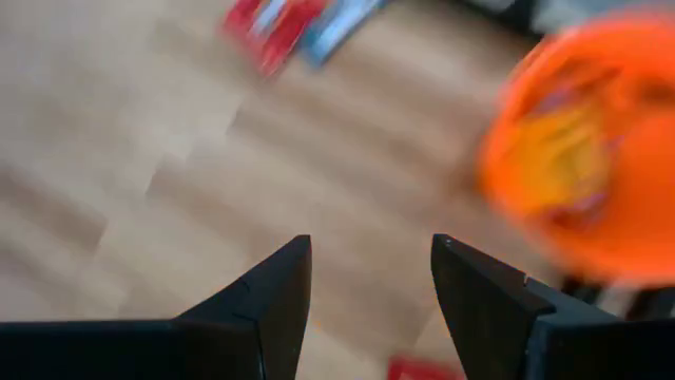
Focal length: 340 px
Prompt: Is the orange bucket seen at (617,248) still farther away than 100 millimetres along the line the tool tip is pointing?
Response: nope

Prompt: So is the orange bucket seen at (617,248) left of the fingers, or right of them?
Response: Right for the orange bucket seen at (617,248).

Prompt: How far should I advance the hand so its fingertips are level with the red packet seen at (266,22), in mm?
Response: Roughly 244 millimetres ahead of the tips.

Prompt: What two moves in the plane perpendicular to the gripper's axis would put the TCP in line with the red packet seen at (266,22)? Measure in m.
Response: It's 0.081 metres left and 0.089 metres up.

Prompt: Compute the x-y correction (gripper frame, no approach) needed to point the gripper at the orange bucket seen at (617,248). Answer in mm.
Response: Move 150 millimetres right and 47 millimetres down.

